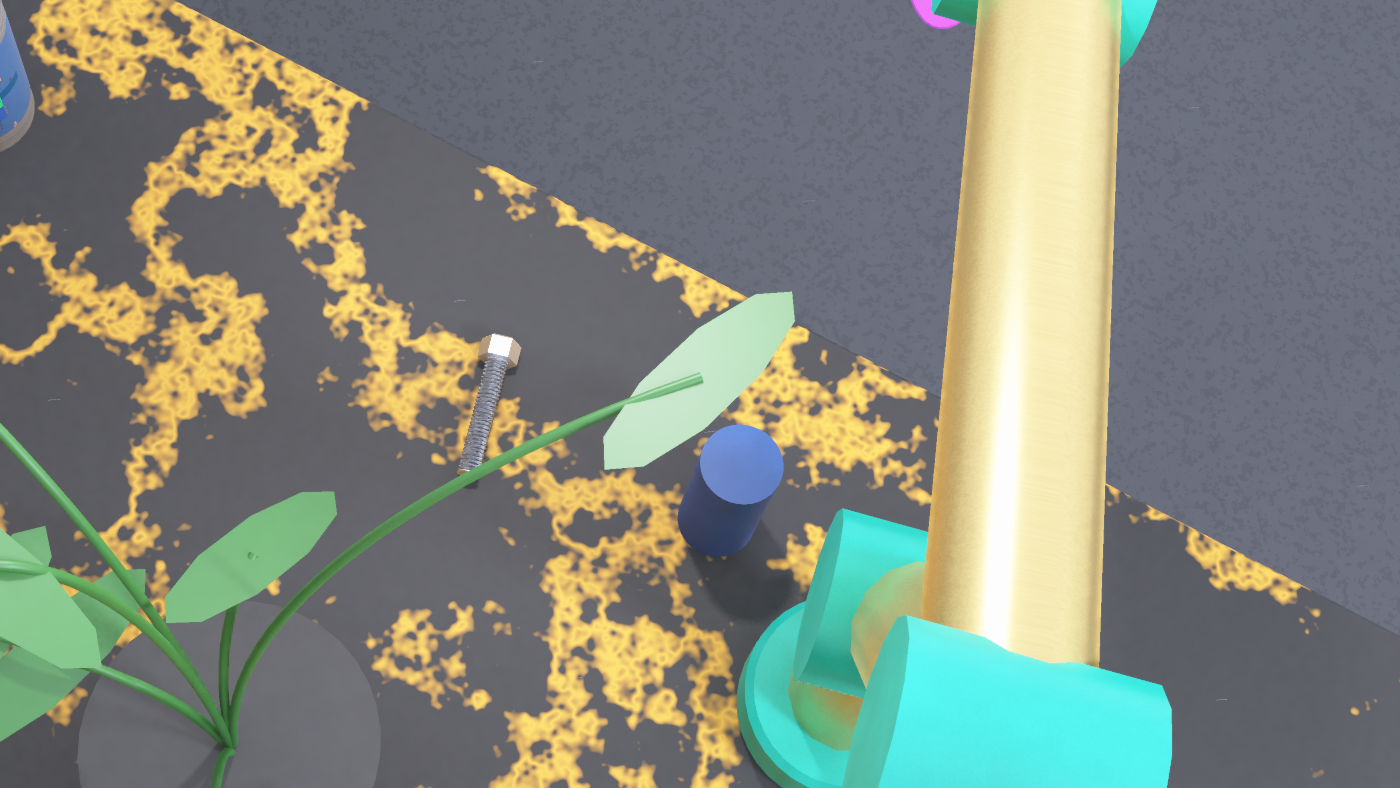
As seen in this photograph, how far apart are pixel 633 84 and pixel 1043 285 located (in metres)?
1.419

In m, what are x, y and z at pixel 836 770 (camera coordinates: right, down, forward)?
(0.067, 0.186, 1.023)

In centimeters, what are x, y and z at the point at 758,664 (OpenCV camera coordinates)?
(2.9, 13.6, 103.7)

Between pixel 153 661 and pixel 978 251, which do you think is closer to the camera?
pixel 978 251

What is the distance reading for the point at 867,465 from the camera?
1.121 metres

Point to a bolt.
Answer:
[483,414]

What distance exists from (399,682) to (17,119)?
367 millimetres

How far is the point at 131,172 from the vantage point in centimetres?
112.5

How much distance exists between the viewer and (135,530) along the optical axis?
41.53 inches

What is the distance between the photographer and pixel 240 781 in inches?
35.52

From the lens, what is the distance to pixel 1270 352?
210.8 centimetres

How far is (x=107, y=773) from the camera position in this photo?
0.896 m

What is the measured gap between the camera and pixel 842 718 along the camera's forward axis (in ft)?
3.199

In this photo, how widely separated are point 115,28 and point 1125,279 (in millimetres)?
1229

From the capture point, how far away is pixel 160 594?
104.5 cm

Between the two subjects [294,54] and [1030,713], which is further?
[294,54]

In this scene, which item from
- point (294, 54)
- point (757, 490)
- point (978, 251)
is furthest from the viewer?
point (294, 54)

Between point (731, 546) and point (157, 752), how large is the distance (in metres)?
0.317
